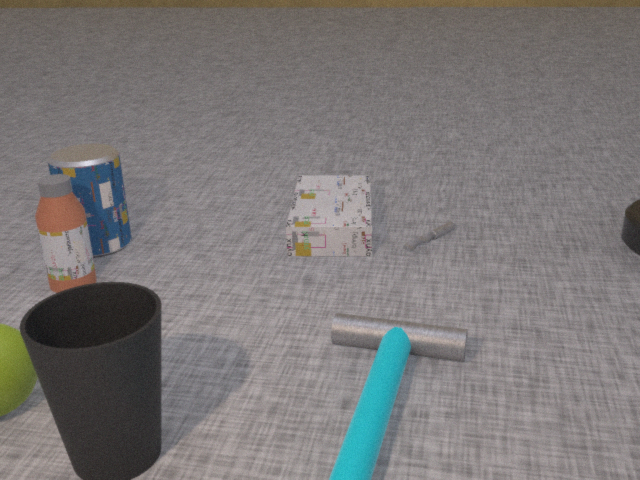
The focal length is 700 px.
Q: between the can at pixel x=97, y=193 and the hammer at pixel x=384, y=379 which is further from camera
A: the can
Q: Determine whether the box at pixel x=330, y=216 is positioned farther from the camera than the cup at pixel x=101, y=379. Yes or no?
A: yes
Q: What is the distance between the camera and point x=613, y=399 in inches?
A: 20.7 in
